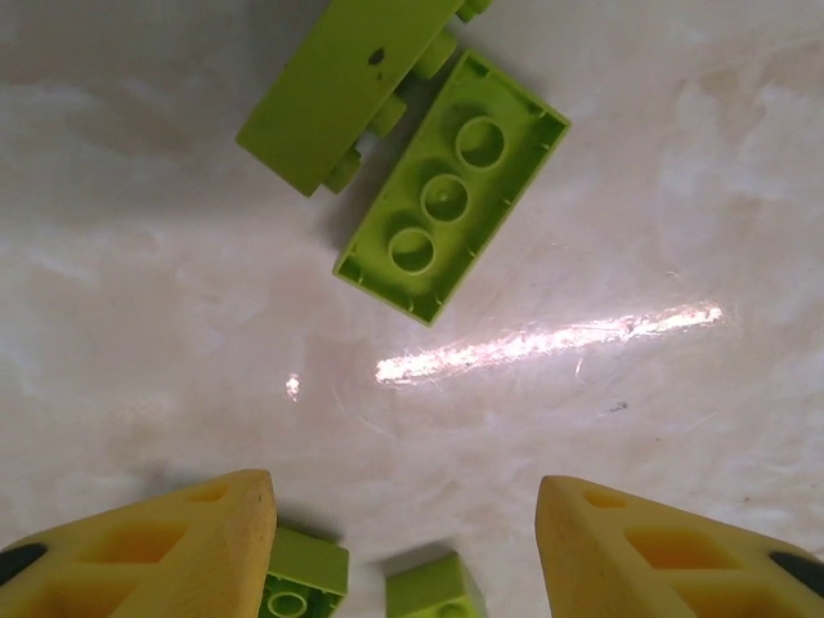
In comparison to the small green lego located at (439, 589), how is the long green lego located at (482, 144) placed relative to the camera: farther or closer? closer
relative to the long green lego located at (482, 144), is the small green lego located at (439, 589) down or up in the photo down
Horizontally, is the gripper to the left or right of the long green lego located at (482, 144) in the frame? left
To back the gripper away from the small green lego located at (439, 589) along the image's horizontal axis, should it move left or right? left
